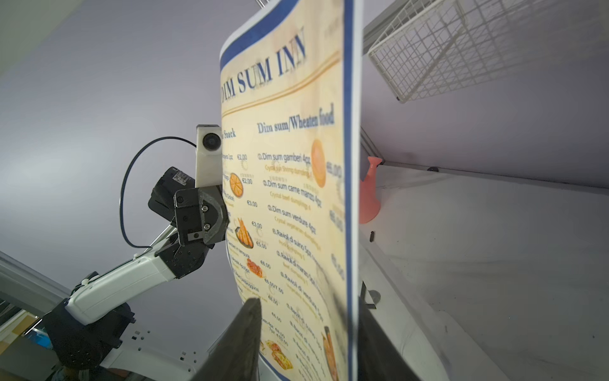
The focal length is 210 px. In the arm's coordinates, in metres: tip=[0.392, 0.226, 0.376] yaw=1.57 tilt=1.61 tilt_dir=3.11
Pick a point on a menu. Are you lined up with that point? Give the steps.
Menu: pixel (290, 58)
Going straight down, the gripper lands at: (321, 326)
Offset right in the picture: about 0.054 m (as if seen from straight overhead; perspective puts the point's pixel left of the landing spot)
Offset up in the picture: about 0.030 m
Picture right, in the arm's axes = (cos(yaw), sin(yaw)) = (cos(1.57), sin(1.57)) = (0.001, 1.000)
Picture up, in the arm's axes = (-sin(yaw), cos(yaw)) = (-1.000, 0.001)
Move = offset right * picture right + offset up * picture up = 0.054 * (0.001, 1.000) + 0.030 * (-1.000, 0.001) = (-0.030, 0.054) m
Target = tip + move = (0.392, 0.226) + (-0.030, 0.054) = (0.362, 0.280) m
Distance to move = sqrt((-0.030)^2 + 0.054^2) = 0.062 m
Lined up (within 0.02 m)? 0.062 >= 0.02, so no
